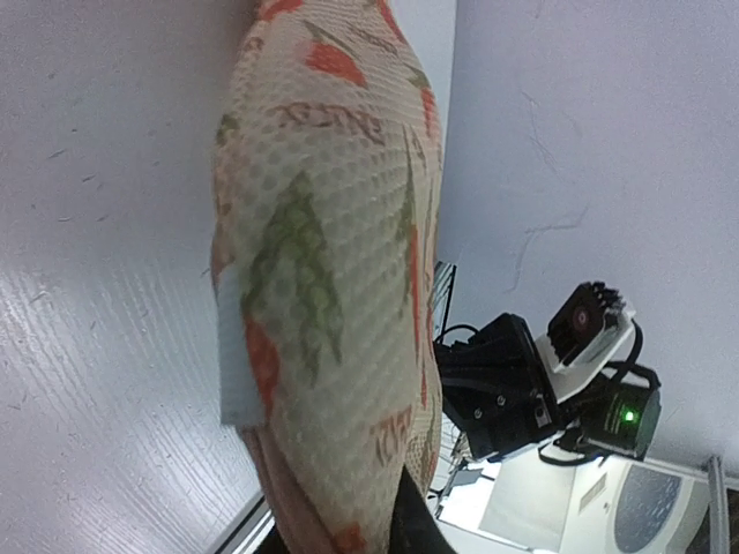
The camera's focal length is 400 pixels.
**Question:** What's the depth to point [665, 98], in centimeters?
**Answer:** Estimated at 38.4 centimeters.

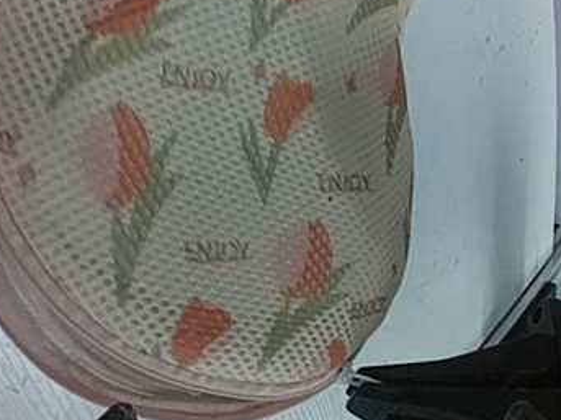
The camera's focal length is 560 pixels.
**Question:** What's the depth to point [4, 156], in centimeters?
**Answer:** Estimated at 13.5 centimeters.

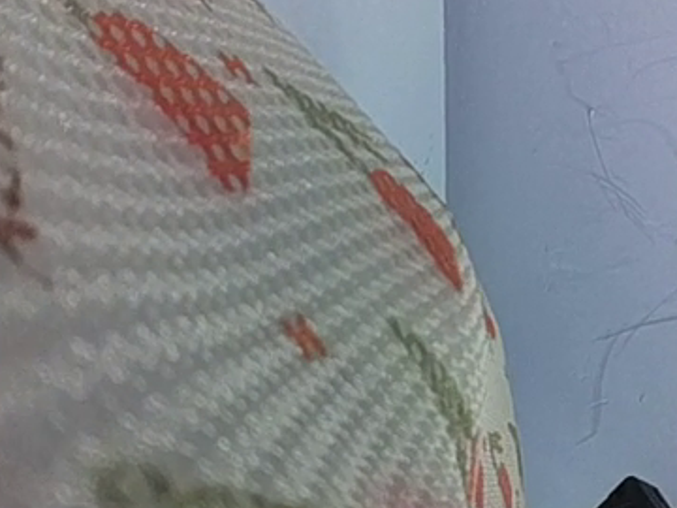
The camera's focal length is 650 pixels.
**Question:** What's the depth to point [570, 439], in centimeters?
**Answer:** Estimated at 58.9 centimeters.

